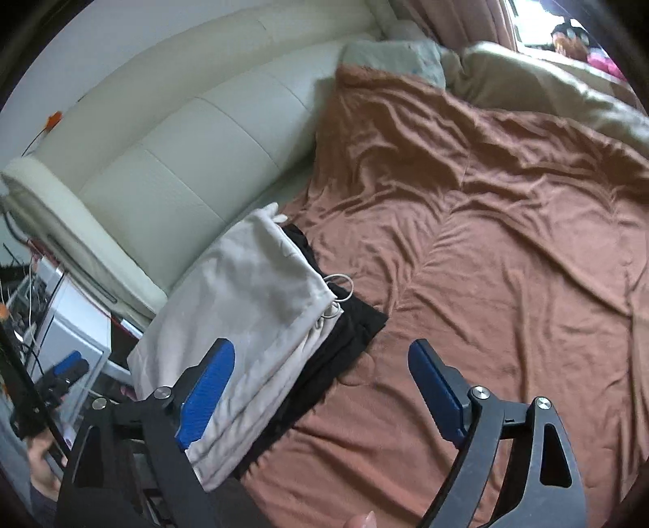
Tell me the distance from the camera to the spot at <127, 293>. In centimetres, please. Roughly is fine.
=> approximately 55 centimetres
